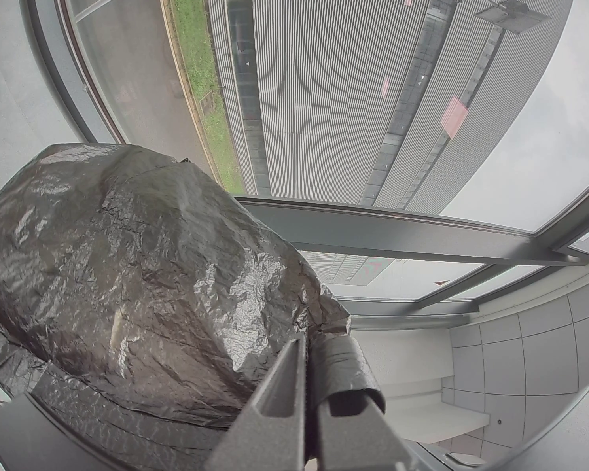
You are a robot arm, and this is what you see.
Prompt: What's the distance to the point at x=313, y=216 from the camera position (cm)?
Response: 74.7 centimeters.

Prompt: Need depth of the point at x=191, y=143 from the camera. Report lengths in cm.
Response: 56.7 centimeters.

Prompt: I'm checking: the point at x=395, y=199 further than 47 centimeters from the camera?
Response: Yes.

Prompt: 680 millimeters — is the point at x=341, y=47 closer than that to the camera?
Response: Yes.

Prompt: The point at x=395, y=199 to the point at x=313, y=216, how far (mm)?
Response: 343 millimeters.

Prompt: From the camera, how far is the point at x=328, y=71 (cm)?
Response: 35.8 centimeters.

